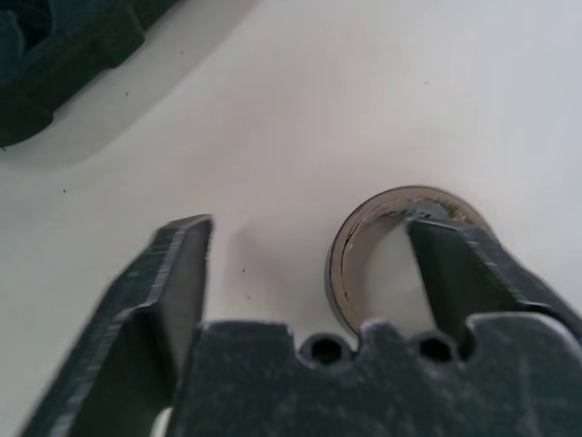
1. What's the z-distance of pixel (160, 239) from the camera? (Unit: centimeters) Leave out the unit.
7.6
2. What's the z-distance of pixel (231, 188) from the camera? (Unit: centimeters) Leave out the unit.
12.4
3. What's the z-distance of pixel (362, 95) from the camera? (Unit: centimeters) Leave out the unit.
13.4
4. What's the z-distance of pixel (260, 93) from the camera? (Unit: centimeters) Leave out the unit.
13.3
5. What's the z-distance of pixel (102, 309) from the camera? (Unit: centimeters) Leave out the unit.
6.0
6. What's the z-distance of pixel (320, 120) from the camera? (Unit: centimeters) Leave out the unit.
13.1
